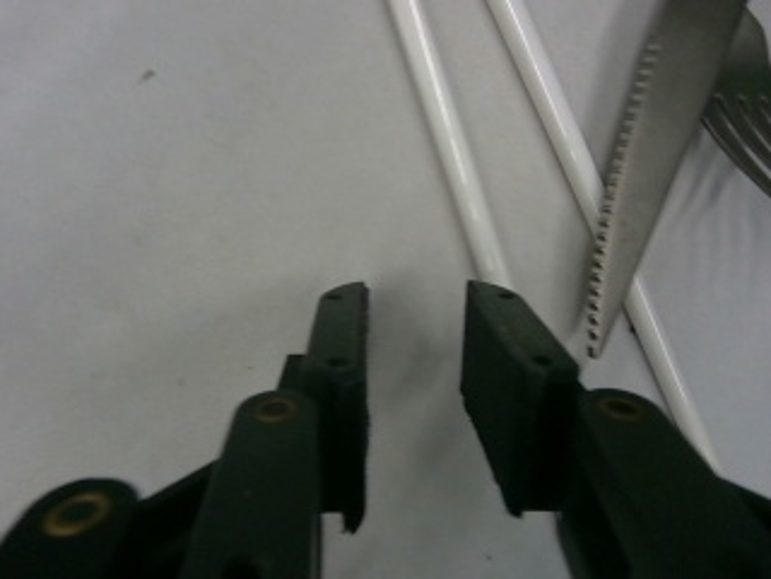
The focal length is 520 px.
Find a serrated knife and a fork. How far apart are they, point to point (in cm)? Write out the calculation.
Serrated knife: at (690, 34), depth ≈ 11.7 cm
Fork: at (755, 129), depth ≈ 12.2 cm
Offset across the image ≈ 2.7 cm
Depth offset = 12.2 - 11.7 = 0.5 cm
Total distance = sqrt(offset across the image^2 + depth offset^2) = sqrt(2.7^2 + 0.5^2) = 2.7 cm
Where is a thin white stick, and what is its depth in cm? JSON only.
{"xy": [531, 59], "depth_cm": 12.4}
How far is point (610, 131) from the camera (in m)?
0.12
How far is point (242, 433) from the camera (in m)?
0.06
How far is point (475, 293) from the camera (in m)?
0.09
